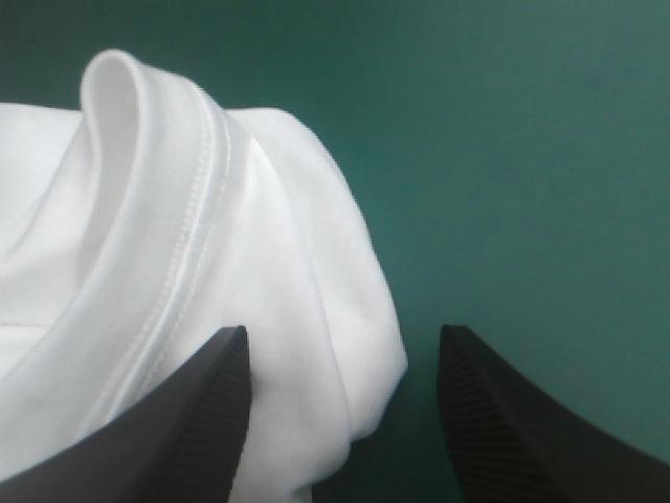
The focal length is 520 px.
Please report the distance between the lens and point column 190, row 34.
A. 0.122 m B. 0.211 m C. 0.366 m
B

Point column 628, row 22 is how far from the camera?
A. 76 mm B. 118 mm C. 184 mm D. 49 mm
C

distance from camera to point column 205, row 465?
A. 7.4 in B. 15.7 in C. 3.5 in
C

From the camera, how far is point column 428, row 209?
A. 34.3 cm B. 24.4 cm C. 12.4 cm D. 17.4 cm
D

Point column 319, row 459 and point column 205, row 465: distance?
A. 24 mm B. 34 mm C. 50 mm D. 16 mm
C

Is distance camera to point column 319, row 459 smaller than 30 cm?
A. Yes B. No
A

